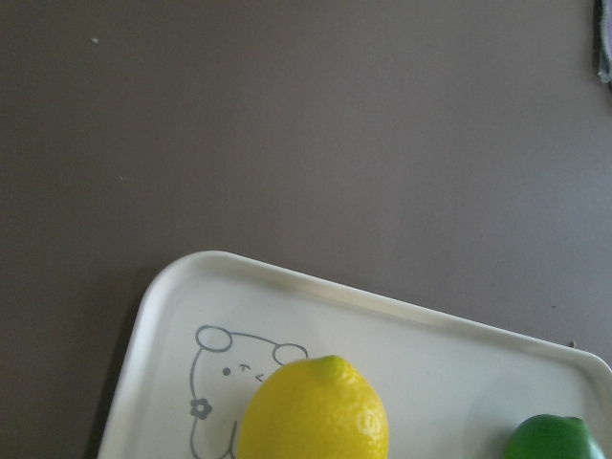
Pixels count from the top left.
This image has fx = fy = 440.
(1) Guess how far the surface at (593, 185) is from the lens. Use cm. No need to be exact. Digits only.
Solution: 33
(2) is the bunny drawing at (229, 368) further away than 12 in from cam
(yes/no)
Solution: No
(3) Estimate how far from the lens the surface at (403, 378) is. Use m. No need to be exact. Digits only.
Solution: 0.26
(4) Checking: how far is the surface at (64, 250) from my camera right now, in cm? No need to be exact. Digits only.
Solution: 21
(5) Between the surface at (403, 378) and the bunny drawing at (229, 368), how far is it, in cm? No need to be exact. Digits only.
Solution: 10
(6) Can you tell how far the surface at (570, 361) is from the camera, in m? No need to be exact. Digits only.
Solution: 0.30
